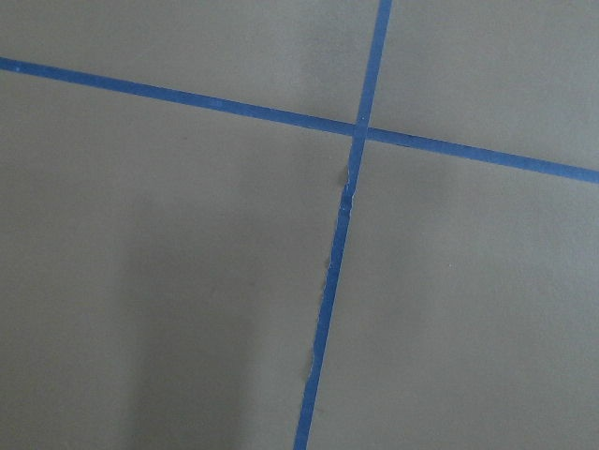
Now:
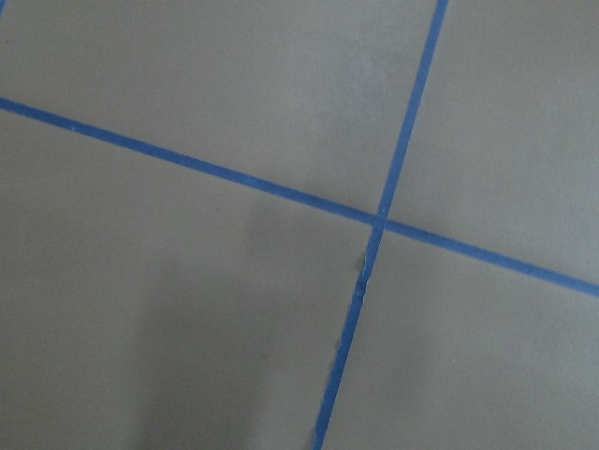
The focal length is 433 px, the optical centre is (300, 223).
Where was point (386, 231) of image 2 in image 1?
[367, 140]
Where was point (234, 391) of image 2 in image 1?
[227, 320]
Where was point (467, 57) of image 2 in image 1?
out of view
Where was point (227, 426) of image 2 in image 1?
[225, 354]
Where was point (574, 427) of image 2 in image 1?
[580, 319]
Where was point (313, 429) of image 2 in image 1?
[311, 349]
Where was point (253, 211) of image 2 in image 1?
[224, 135]
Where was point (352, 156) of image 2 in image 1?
[324, 62]
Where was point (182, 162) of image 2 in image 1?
[142, 92]
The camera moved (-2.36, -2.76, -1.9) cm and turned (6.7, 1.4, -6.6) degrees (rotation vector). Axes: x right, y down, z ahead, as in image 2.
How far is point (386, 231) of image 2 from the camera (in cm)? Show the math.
Match in image 1: (367, 140)
Lens distortion: small
Without the rotation = (367, 140) rotated by (-6.7, -1.4, 6.6) degrees = (361, 199)
Shift in y = 199 − 231 = -32 px
Pixels from centre = 199 − 223 = -24 px
Depth = (focal length × move down − pixels from centre × move ahead) ÷ shift = (433 × (-2.76) − (-24) × (-1.9)) ÷ (-32) = (-1195.08 − 45.6) ÷ (-32) = -1240.68 ÷ (-32) = 38.8 cm
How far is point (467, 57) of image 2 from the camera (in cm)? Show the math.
Match in image 1: out of view, so can't triangulate
Depth ≈ 41.6 cm
